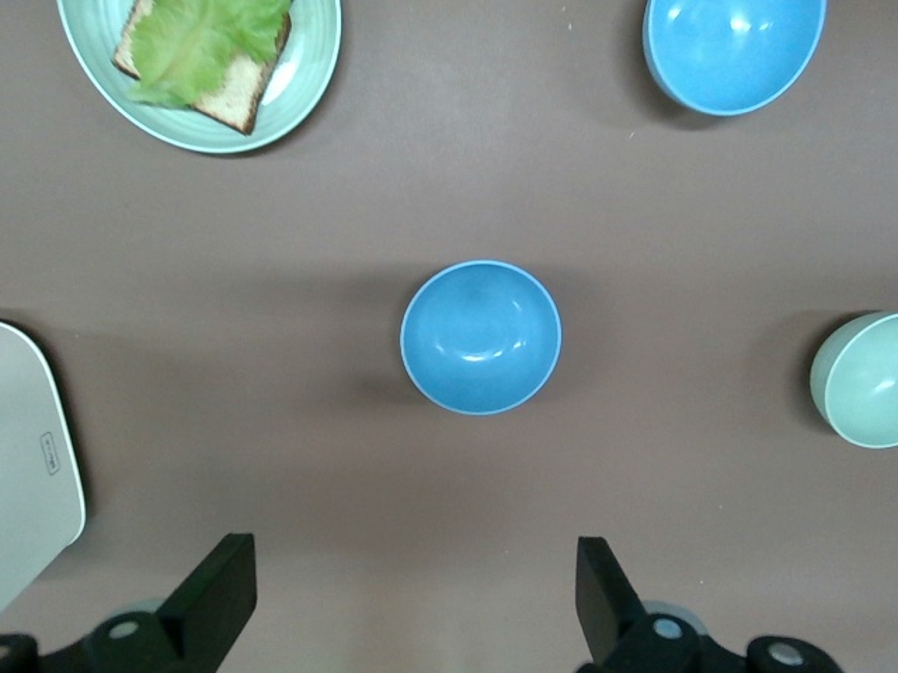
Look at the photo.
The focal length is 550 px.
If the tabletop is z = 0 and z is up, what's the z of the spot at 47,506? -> 5.6 cm
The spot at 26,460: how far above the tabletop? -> 6.6 cm
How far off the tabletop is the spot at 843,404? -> 2.1 cm
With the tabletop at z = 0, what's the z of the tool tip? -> 34.2 cm
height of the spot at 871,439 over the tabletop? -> 3.7 cm
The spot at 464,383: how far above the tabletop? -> 1.7 cm
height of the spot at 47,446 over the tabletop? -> 3.5 cm
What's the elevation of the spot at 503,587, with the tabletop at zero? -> 0.0 cm
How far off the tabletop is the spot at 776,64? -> 2.9 cm
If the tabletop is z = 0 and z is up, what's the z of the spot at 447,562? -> 0.0 cm
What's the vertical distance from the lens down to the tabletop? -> 48.0 cm
